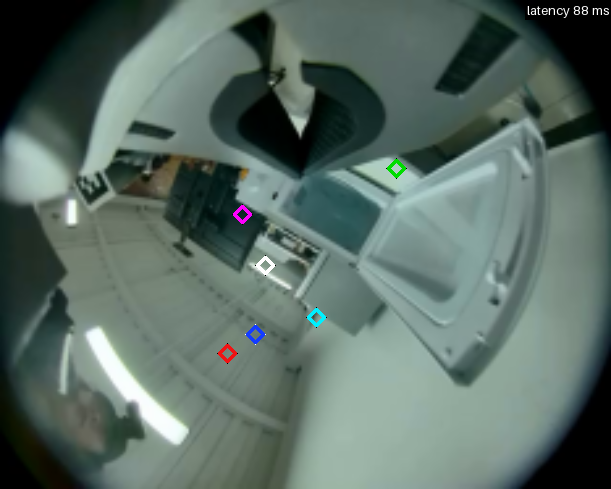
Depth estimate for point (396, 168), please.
28 centimeters.

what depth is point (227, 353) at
148 centimeters.

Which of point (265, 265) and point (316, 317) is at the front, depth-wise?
Point (316, 317).

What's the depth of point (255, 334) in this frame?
202 centimeters.

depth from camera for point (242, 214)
120 centimeters.

